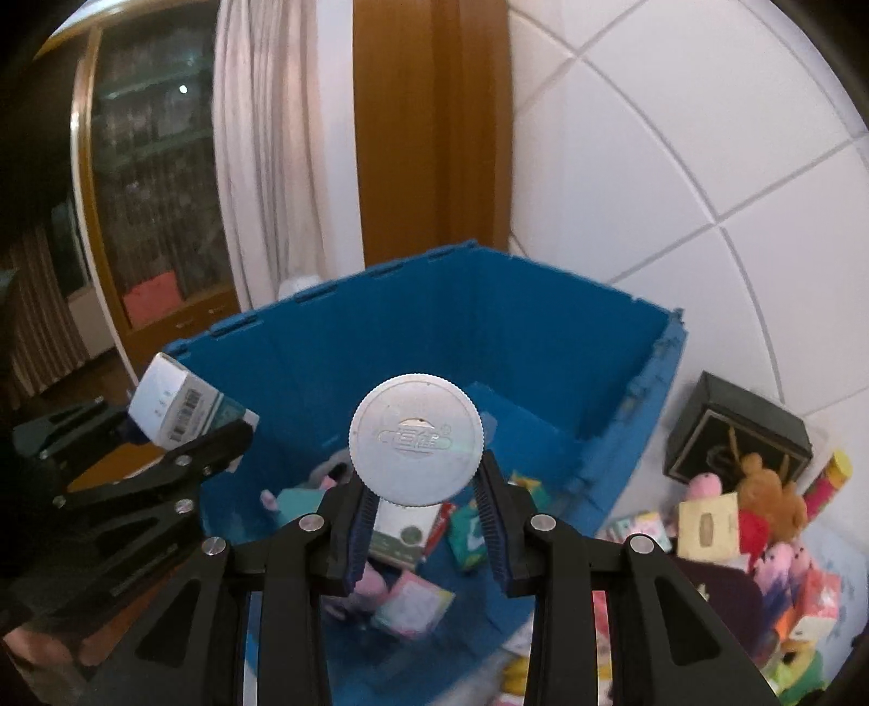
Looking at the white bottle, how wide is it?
36 millimetres.

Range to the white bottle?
88 millimetres.

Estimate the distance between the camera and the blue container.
572 millimetres.

